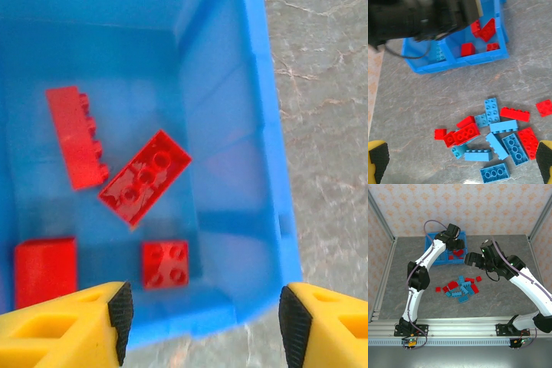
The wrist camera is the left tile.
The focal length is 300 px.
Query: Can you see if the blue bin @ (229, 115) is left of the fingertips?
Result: no
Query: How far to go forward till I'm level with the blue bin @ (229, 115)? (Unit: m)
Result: 0.11 m
